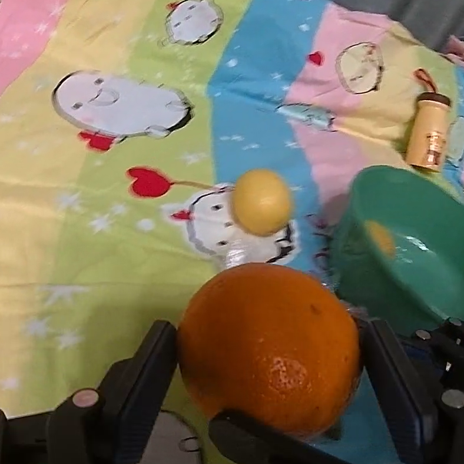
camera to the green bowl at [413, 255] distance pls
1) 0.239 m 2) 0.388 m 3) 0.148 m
2

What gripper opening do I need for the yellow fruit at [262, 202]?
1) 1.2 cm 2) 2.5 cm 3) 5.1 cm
3

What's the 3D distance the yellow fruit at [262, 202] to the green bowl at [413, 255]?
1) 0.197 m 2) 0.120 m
1

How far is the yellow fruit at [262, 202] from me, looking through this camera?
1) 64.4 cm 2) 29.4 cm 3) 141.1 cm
2

